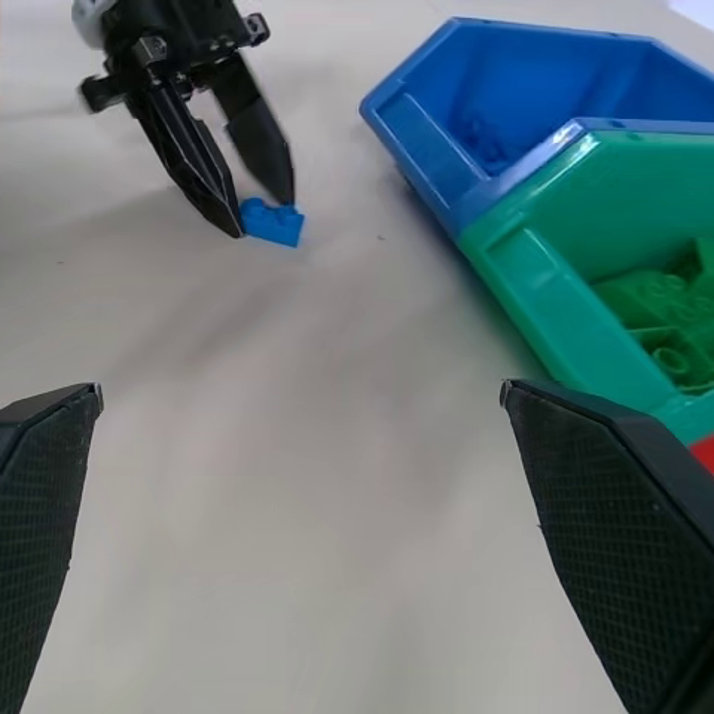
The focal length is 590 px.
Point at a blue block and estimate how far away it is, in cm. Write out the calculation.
Location: (277, 223)
Edges: (242, 214), (301, 228)
Span in pixels = sqrt((301 - 242)^2 + (228 - 214)^2) = 61 px
Physical span ≈ 2.8 cm
Distance = focal length * physical span / span in pixels = 590 * 2.8 / 61 = 27.1 cm
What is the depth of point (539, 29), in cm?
31.8
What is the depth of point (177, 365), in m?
0.22
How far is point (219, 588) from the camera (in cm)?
16.4
